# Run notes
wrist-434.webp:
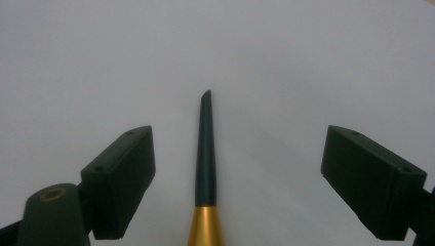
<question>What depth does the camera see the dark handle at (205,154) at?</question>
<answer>18.0 centimetres</answer>
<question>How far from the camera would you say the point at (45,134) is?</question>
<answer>19.1 centimetres</answer>
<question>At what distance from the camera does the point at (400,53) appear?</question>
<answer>22.0 centimetres</answer>
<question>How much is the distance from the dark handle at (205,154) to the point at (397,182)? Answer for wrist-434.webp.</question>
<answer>13.3 centimetres</answer>
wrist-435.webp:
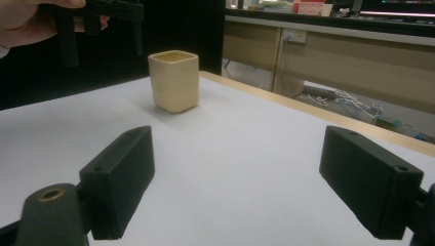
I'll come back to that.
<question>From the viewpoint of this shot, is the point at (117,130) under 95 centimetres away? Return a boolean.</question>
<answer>true</answer>
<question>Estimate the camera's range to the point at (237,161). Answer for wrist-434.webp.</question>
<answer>19.0 centimetres</answer>
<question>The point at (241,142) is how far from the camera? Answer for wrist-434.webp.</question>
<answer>19.4 centimetres</answer>
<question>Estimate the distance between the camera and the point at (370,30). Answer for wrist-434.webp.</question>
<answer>22.6 centimetres</answer>
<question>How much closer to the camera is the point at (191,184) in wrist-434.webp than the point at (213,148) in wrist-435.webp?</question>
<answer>17.8 centimetres</answer>
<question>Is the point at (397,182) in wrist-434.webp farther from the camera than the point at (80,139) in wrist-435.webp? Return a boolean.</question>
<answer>false</answer>
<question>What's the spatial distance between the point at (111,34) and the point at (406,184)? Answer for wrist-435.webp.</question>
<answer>83.5 centimetres</answer>
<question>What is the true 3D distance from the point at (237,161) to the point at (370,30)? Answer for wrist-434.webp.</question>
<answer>19.4 centimetres</answer>
